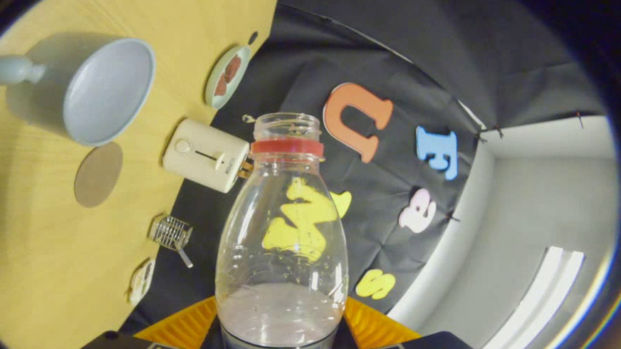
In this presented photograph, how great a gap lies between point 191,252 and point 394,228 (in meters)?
0.936

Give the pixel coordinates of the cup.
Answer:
[100, 89]

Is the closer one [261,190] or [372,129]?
[261,190]

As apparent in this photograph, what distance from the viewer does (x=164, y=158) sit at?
0.429 metres

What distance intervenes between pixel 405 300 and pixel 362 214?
979mm

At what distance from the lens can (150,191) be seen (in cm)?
45.0

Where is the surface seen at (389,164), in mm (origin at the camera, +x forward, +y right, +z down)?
(1012, 358, -56)

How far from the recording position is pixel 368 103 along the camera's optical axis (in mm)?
927

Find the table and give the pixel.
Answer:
(22, 249)

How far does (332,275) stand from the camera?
8.7 cm

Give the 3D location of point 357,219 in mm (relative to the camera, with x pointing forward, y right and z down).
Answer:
(997, 209, 219)

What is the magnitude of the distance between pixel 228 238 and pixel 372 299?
1.372 metres

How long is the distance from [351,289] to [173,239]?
939mm

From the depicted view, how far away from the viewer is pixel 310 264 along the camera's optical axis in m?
0.084

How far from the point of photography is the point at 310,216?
9.0 cm

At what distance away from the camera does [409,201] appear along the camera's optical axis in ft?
3.563

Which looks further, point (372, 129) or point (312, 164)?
point (372, 129)

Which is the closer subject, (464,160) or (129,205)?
(129,205)

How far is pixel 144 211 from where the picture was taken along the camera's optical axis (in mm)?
452
